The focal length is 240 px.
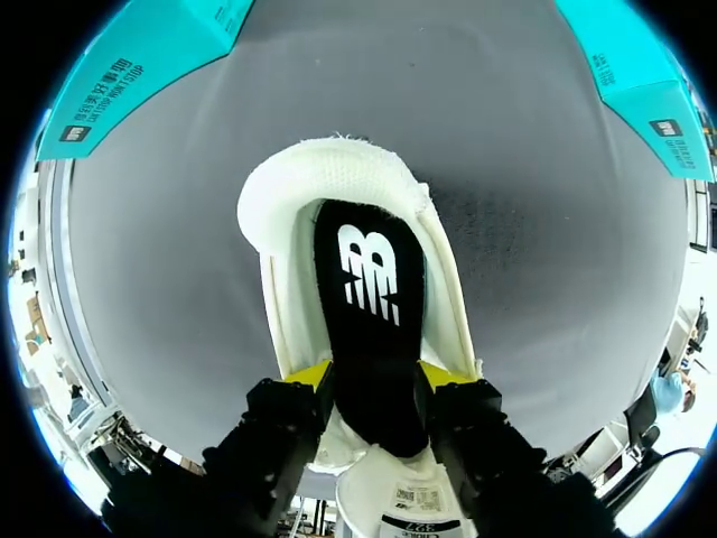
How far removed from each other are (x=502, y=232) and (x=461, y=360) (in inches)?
4.36

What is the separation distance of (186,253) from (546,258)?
1.038 feet

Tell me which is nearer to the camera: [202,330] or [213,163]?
[213,163]

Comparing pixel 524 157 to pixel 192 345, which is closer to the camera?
pixel 524 157

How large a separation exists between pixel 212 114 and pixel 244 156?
0.062 m

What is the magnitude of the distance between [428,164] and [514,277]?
0.113 meters

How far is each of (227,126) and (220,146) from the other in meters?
0.018

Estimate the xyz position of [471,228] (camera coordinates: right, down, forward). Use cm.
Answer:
(6.9, -3.5, 16.0)

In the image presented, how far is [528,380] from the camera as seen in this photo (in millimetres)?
205

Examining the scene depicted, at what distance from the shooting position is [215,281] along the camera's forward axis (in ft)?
0.543

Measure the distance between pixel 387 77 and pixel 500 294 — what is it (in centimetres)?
19.1

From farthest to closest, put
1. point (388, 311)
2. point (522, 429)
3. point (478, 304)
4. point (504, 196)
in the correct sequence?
point (522, 429) → point (478, 304) → point (504, 196) → point (388, 311)

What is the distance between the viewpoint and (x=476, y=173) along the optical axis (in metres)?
0.148

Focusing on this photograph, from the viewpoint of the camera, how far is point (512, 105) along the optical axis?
5.14 inches

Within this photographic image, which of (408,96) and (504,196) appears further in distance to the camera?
(504,196)

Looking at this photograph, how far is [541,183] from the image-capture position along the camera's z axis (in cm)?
14.9

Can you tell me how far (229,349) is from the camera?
18.3 centimetres

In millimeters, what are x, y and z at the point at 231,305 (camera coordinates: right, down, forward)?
(-123, 25, 171)

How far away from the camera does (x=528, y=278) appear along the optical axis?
0.172 metres

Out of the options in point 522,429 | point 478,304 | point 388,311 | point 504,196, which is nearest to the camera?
point 388,311

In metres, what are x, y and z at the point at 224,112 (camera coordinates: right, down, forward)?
(-0.123, -0.133, 0.126)

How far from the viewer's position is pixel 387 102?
133mm

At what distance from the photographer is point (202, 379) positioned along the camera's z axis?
19.6 centimetres
